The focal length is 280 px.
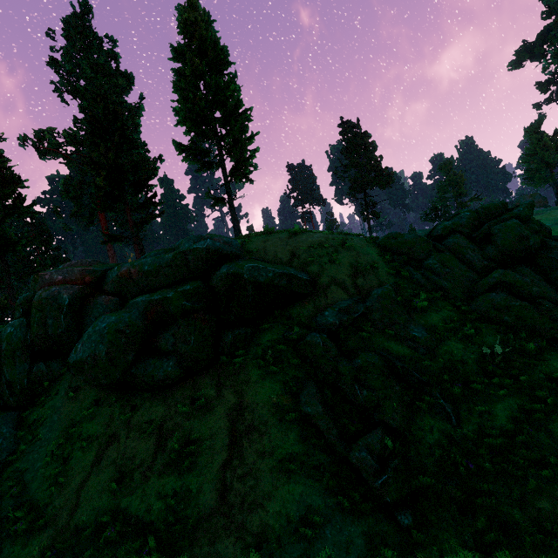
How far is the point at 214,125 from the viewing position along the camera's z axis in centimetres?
1738

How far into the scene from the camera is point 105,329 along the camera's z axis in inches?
338

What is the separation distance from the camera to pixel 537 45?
2491 inches

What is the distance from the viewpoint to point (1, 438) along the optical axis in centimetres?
936

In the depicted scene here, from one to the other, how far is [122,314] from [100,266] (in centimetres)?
484

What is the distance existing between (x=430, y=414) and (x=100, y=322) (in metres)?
9.92

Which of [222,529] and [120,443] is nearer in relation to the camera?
[222,529]

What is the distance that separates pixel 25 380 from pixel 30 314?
8.91 ft

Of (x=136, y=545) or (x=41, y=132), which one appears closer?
(x=136, y=545)

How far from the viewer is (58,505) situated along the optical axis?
24.4 feet

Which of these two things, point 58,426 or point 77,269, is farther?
point 77,269

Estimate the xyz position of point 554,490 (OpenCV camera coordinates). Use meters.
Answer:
(5.34, 4.09, 5.39)

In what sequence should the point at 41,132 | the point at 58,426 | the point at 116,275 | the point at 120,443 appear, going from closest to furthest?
1. the point at 120,443
2. the point at 58,426
3. the point at 116,275
4. the point at 41,132

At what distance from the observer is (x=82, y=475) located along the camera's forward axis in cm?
774

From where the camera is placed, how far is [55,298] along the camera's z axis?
34.6 ft

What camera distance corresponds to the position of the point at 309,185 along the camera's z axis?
241 feet

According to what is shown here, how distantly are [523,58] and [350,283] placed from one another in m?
94.1

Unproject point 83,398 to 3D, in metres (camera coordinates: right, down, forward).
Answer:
(-6.56, 4.02, 9.35)

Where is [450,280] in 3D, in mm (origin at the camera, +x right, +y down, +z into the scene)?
(6803, 52, 11078)

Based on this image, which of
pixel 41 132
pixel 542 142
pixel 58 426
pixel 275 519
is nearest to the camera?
pixel 275 519

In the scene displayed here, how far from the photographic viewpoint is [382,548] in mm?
4953

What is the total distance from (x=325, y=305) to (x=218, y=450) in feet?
16.8

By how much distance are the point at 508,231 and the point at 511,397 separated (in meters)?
8.32
